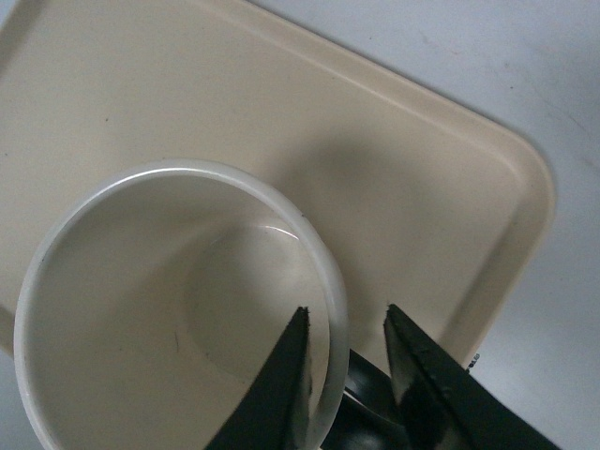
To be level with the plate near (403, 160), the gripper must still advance 9.7 cm.
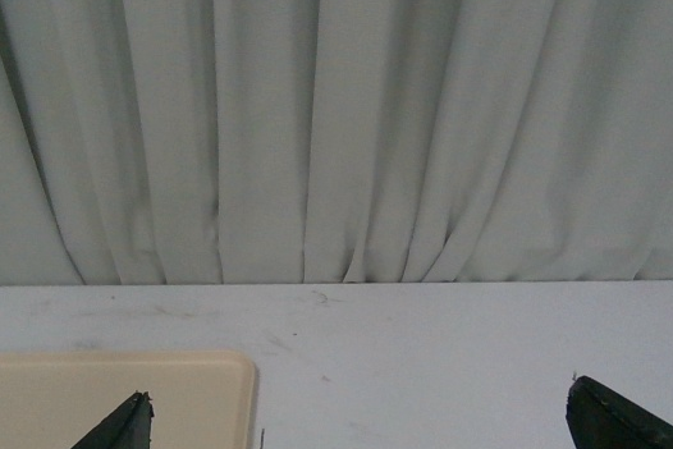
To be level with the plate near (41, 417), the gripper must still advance 25.1 cm.
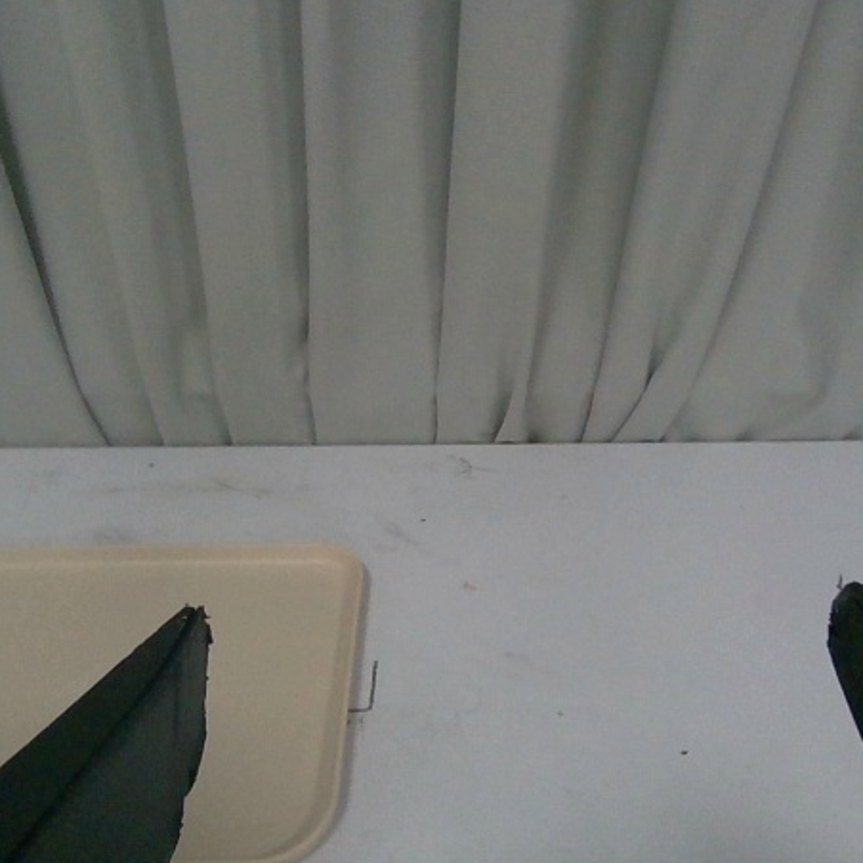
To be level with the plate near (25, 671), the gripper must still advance 22.9 cm.
